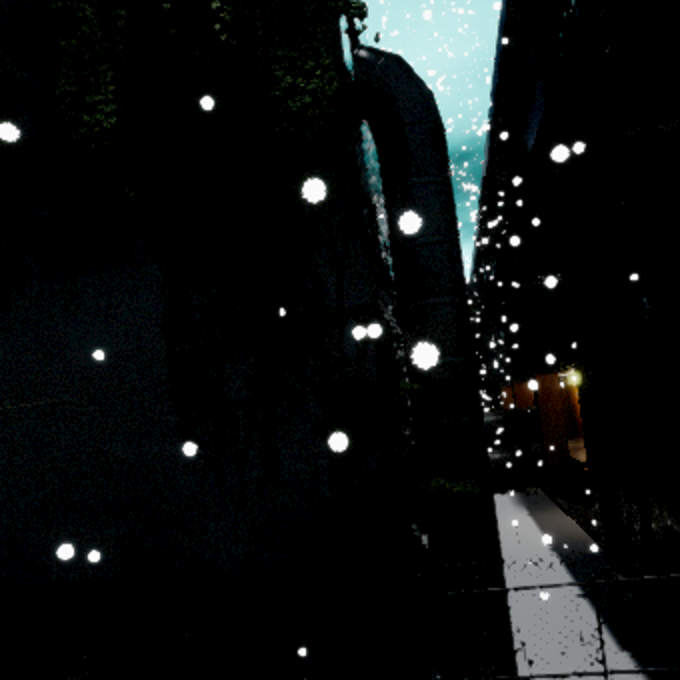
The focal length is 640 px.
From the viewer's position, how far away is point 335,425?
745 cm

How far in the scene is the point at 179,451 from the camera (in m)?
8.10

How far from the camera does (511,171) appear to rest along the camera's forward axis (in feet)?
90.6

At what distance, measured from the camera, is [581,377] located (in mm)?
16850

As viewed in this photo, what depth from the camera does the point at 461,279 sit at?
898cm

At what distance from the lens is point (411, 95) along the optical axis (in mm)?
9162

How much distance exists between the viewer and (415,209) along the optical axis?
8965 millimetres
